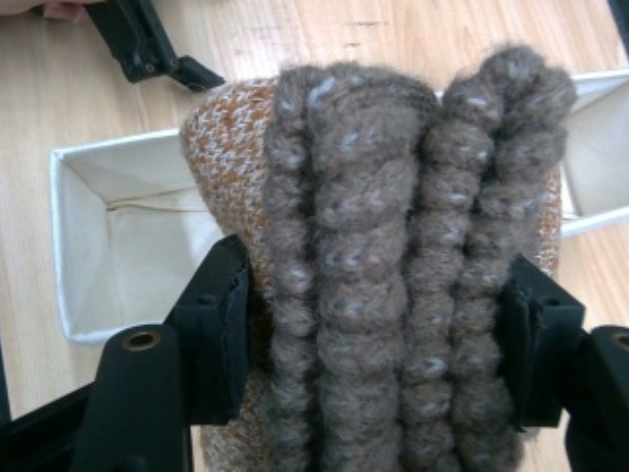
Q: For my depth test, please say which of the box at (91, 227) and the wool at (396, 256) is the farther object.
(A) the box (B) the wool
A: A
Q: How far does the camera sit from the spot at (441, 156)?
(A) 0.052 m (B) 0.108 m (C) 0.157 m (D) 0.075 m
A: D
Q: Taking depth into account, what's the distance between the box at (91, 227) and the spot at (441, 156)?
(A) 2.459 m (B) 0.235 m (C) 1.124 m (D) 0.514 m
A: B
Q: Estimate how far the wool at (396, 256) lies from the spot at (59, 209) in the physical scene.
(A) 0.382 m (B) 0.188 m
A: B
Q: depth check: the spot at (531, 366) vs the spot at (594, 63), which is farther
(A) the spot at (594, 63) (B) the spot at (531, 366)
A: A
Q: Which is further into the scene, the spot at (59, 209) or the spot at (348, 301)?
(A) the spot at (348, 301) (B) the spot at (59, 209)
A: B
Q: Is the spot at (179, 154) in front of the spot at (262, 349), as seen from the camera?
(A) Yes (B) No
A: B
